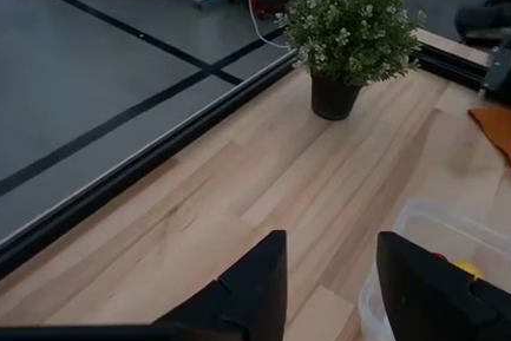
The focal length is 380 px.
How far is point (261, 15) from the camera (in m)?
2.851
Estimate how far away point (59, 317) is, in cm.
34.9
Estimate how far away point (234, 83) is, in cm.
221.9
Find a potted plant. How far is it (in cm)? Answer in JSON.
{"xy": [349, 27], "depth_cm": 46.9}
